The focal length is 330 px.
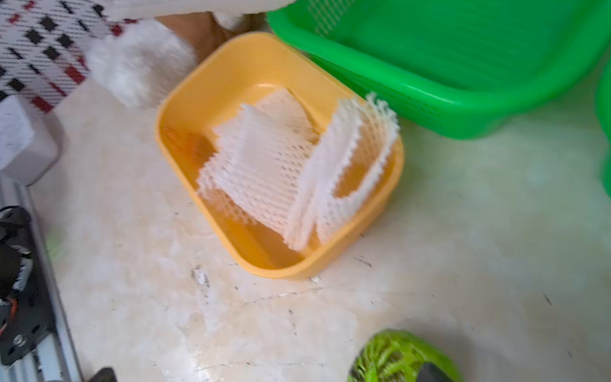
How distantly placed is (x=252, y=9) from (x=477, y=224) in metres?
0.236

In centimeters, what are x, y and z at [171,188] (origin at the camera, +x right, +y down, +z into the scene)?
(-16.4, -0.3, 38.5)

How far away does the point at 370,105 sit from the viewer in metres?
0.262

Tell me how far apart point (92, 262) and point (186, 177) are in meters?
0.179

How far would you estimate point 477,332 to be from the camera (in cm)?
26.6

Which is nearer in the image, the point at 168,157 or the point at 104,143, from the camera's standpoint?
the point at 168,157

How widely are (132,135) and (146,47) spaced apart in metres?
0.128

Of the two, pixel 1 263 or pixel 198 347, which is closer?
pixel 198 347

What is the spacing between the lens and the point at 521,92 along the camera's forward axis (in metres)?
0.232

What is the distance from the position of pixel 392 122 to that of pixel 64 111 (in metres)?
0.523

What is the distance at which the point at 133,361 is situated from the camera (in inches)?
12.05

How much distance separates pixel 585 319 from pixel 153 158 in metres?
0.436

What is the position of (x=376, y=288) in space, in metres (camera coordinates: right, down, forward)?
(0.058, 0.078, 0.292)

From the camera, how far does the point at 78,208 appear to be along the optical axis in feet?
1.332

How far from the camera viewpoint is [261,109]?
369mm

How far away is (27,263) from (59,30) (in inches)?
14.60

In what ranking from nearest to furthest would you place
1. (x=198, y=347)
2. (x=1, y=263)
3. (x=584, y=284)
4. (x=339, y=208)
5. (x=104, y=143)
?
(x=339, y=208) < (x=584, y=284) < (x=198, y=347) < (x=1, y=263) < (x=104, y=143)

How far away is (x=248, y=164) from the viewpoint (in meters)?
0.269

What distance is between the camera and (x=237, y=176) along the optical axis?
0.858 ft

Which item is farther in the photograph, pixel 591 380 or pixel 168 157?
pixel 168 157

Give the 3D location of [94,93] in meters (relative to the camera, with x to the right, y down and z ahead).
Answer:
(-0.340, -0.147, 0.498)

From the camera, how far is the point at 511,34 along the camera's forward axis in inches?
14.36

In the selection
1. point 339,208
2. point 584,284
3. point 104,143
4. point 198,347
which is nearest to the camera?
point 339,208
